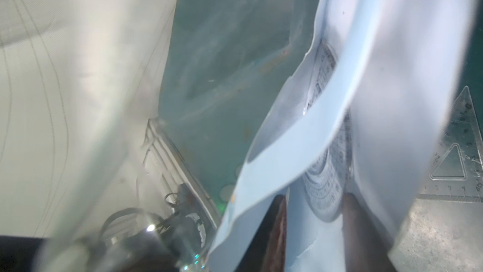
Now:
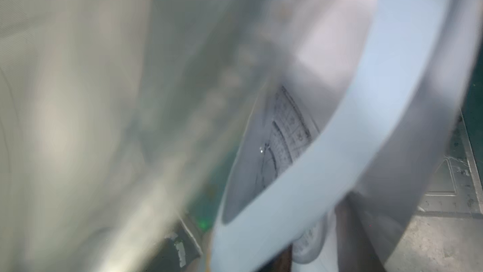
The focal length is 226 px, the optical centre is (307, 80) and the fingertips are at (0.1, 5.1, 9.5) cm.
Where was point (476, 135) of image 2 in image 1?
out of view
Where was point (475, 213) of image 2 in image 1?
out of view
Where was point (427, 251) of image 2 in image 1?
[436, 233]
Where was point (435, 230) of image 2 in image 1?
[444, 213]
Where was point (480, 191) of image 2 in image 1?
out of view
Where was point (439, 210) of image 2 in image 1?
[448, 194]
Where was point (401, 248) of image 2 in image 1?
[411, 231]
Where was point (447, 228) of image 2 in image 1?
[455, 211]
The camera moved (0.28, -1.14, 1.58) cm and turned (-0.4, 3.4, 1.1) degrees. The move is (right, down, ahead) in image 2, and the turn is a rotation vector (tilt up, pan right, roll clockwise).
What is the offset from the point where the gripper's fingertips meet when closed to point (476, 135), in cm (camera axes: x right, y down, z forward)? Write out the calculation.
In image 1: out of view, so can't triangulate
Depth ≈ 16.8 cm
Right of the camera ≈ 12.5 cm
Down from the camera ≈ 3.8 cm
Offset = (right, down, depth) - fingertips = (12.5, 3.8, 16.8) - (0.1, 5.1, 9.5) = (12.4, -1.3, 7.3) cm
Would the fingertips close on that exact spot? no
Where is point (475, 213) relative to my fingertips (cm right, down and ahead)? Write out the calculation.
In image 1: out of view, so can't triangulate
Depth ≈ 16.9 cm
Right of the camera ≈ 12.5 cm
Down from the camera ≈ 9.3 cm
Offset = (right, down, depth) - fingertips = (12.5, 9.3, 16.9) - (0.1, 5.1, 9.5) = (12.4, 4.2, 7.4) cm
Would the fingertips close on that exact spot? no
